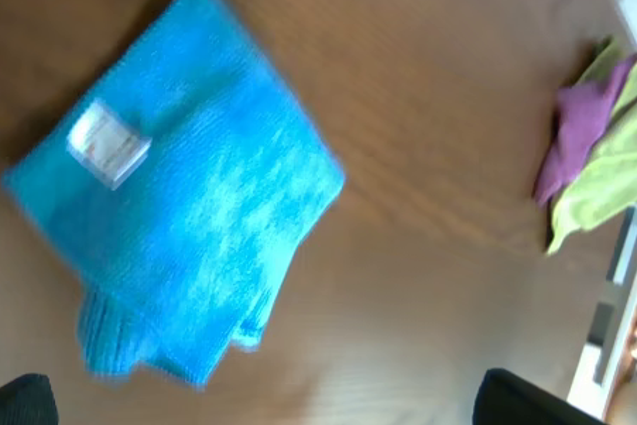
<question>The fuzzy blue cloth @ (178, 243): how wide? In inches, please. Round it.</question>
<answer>6 inches</answer>
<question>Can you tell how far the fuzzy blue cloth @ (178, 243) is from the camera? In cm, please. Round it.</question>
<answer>19 centimeters</answer>
